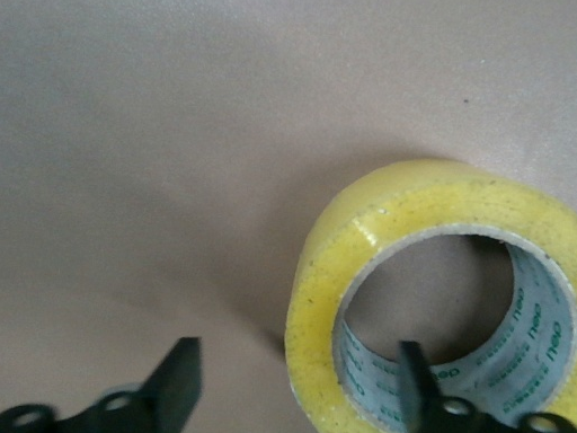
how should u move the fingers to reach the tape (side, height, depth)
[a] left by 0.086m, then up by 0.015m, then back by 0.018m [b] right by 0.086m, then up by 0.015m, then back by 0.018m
[b]
